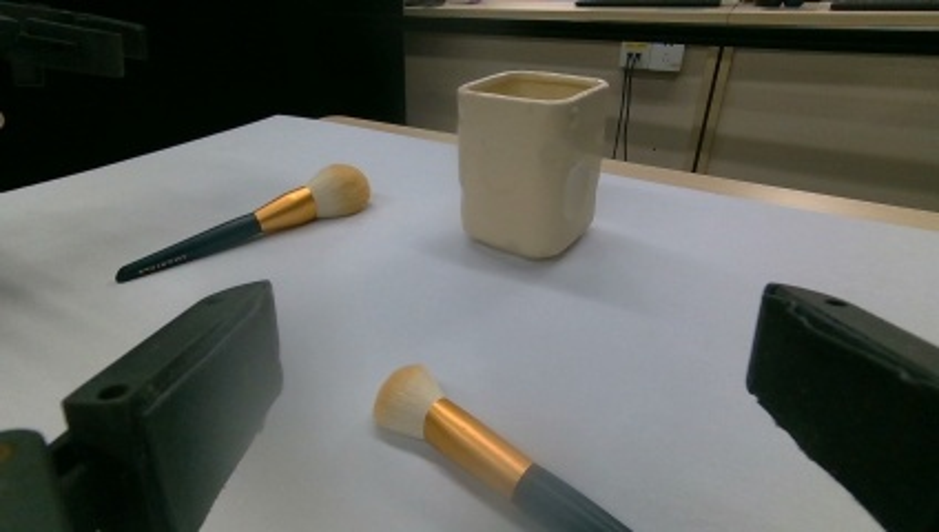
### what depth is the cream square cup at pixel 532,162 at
29.1 cm

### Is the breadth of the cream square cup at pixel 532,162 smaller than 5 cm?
no

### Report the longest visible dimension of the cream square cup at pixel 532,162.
13.7 cm

